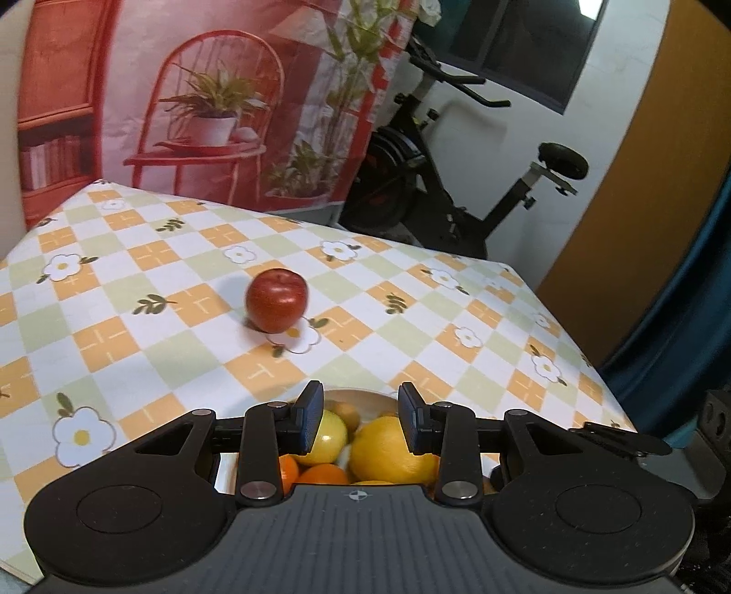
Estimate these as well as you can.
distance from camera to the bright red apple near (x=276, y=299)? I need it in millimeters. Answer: 306 mm
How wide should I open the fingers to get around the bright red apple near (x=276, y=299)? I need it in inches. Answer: 2.4 in
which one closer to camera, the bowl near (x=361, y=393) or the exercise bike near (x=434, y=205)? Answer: the bowl
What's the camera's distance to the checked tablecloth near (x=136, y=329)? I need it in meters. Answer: 0.279 m
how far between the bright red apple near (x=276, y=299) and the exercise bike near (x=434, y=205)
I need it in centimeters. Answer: 117.9 cm
